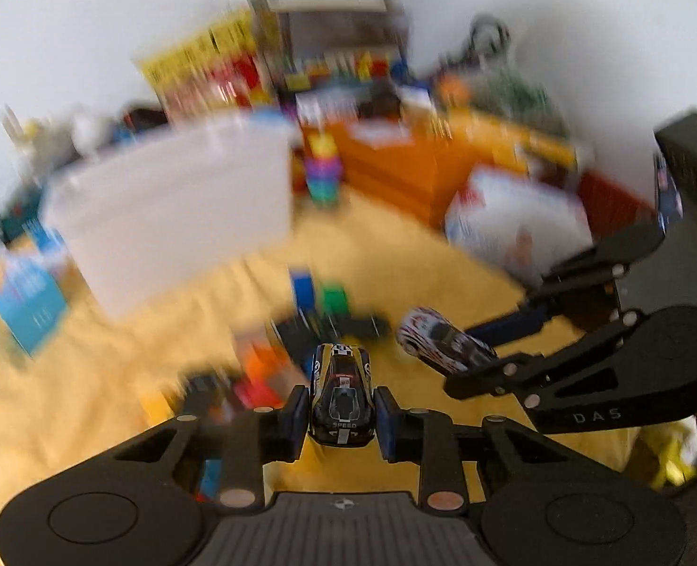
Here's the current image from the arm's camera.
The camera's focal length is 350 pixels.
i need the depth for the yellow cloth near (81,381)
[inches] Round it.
~10 in
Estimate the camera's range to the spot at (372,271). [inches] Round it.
~14 in
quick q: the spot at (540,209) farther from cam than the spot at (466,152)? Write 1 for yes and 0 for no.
0
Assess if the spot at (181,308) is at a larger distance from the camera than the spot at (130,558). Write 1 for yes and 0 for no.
1
